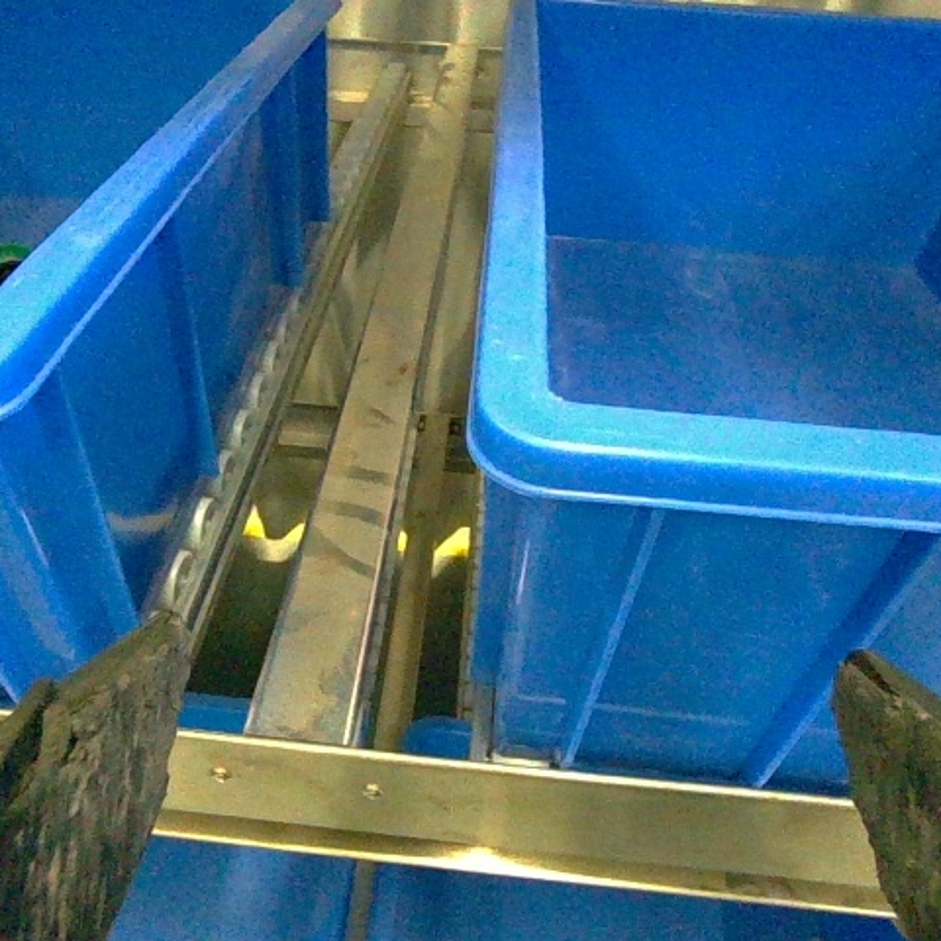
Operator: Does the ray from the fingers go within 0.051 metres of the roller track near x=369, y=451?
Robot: No
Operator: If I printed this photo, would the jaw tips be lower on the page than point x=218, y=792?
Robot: No
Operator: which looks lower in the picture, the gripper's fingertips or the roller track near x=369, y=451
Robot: The gripper's fingertips
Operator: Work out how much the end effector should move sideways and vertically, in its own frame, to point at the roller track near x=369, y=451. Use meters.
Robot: 0.042 metres to the left, 0.116 metres down
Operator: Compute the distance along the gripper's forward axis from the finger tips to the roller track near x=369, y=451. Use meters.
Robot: Around 0.272 metres
